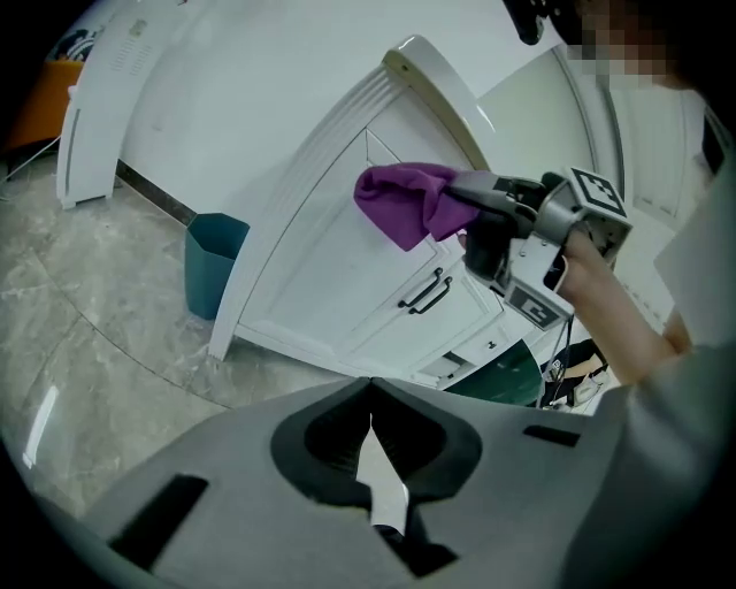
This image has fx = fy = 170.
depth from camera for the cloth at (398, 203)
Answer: 18.9 centimeters.
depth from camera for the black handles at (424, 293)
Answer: 35.2 centimeters.
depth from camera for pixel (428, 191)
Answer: 16.8 centimeters.
